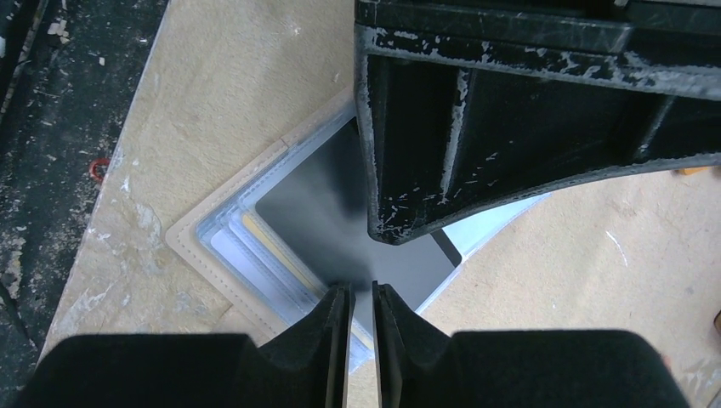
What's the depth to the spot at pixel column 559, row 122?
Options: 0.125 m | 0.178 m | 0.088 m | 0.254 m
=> 0.088 m
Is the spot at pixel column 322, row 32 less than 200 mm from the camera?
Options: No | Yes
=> Yes
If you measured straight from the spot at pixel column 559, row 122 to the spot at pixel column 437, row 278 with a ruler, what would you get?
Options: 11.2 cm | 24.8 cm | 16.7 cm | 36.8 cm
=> 11.2 cm
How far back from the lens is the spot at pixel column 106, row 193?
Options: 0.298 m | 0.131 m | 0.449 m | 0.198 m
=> 0.131 m
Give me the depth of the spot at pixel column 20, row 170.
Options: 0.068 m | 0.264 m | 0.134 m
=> 0.134 m
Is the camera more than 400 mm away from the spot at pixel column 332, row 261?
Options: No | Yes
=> No
